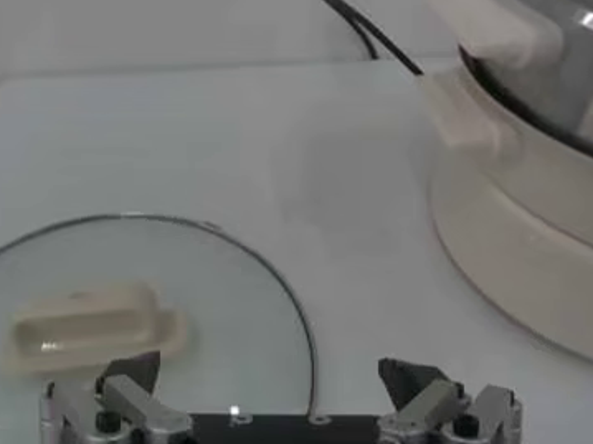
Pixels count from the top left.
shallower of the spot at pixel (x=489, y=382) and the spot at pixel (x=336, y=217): the spot at pixel (x=489, y=382)
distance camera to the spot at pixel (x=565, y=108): 31 centimeters
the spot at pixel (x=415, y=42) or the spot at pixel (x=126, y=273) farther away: the spot at pixel (x=415, y=42)
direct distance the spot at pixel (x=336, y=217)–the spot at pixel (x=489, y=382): 18 centimeters
